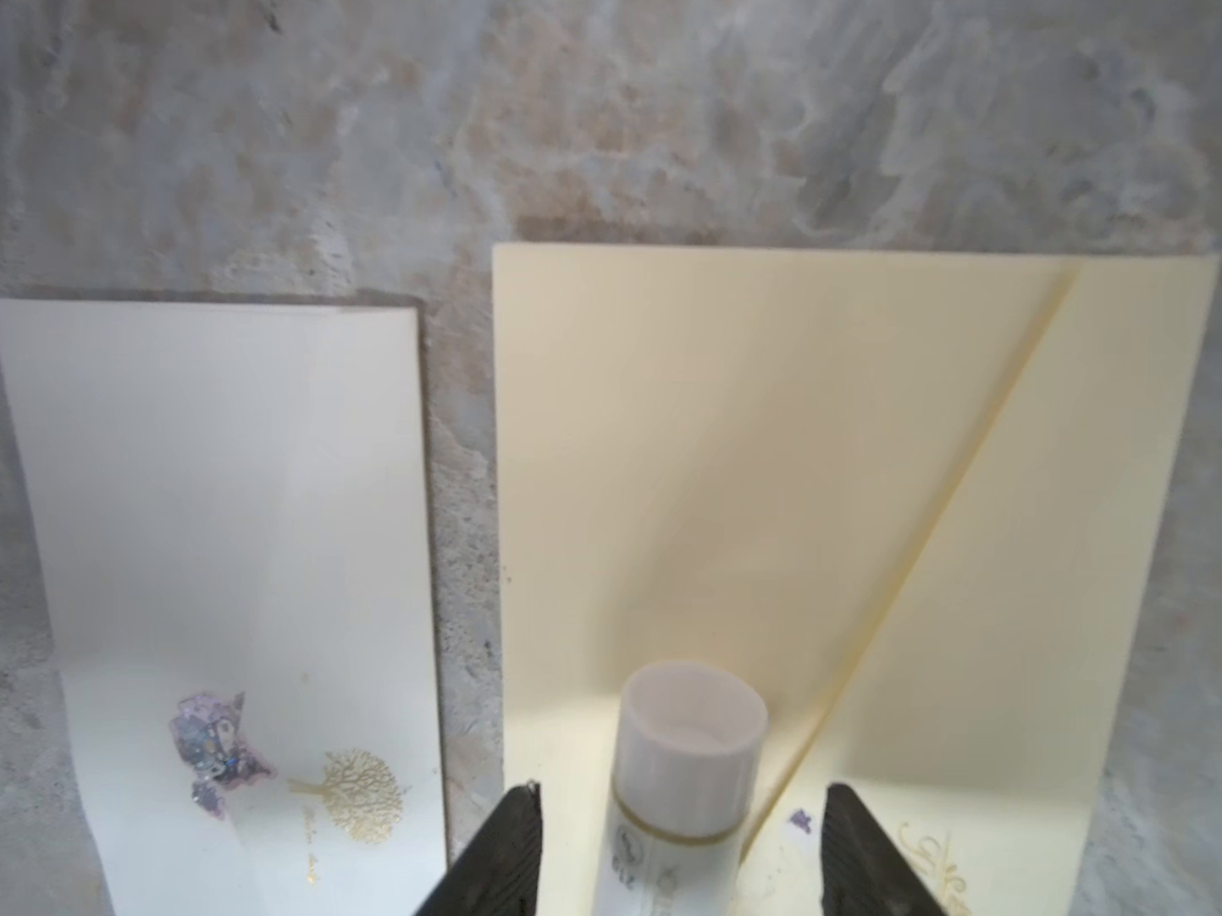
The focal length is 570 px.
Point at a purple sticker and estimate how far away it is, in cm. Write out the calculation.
Pixel: (208, 739)
Edge pixels: (195, 694), (235, 788)
Span in pixels = √((235 - 195)² + (788 - 694)²) = 102 px
Physical span ≈ 2.5 cm
Distance = focal length × physical span / span in pixels = 570 × 2.5 / 102 = 14.0 cm
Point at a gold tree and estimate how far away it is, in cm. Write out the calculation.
Pixel: (361, 796)
Edge pixels: (325, 766), (396, 822)
Span in pixels = √((396 - 325)² + (822 - 766)²) = 90 px
Physical span ≈ 2.2 cm
Distance = focal length × physical span / span in pixels = 570 × 2.2 / 90 = 13.9 cm
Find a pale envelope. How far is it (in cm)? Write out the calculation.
Pixel: (835, 460)
Edge pixels: (502, 603), (1136, 615)
Span in pixels = √((1136 - 502)² + (615 - 603)²) = 634 px
Physical span ≈ 11.3 cm
Distance = focal length × physical span / span in pixels = 570 × 11.3 / 634 = 10.2 cm
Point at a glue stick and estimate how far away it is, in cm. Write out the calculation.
Pixel: (693, 718)
Edge pixels: (607, 808), (741, 826)
Span in pixels = √((741 - 607)² + (826 - 808)²) = 135 px
Physical span ≈ 2.3 cm
Distance = focal length × physical span / span in pixels = 570 × 2.3 / 135 = 9.7 cm
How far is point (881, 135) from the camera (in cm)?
8.8
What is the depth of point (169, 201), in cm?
12.0
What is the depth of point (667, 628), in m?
0.110
